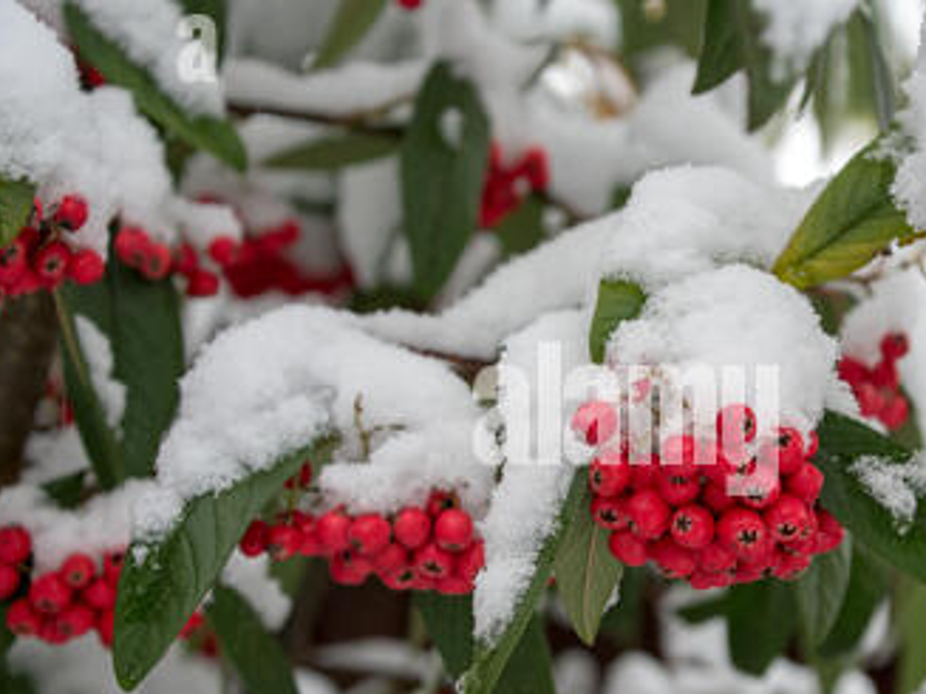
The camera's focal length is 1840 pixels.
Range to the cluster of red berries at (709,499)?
0.401 meters
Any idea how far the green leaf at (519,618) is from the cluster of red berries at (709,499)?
0.051 meters
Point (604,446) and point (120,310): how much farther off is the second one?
0.150 meters
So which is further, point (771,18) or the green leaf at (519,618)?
point (771,18)
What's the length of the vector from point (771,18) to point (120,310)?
0.209 meters
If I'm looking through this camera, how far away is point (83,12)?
0.485 meters
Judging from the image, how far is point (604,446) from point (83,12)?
0.201 meters
